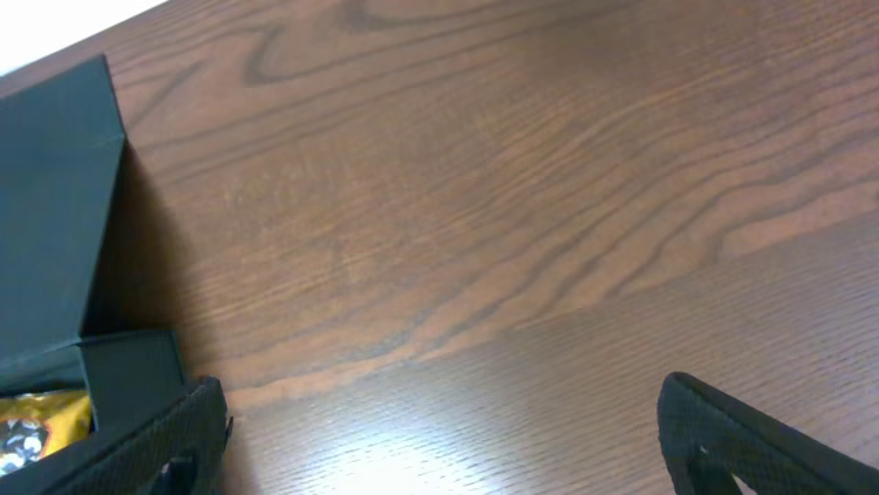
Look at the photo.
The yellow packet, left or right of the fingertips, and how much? 11.7 in to the left
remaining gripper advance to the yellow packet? roughly 6.9 in
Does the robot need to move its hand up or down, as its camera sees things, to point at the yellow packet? down
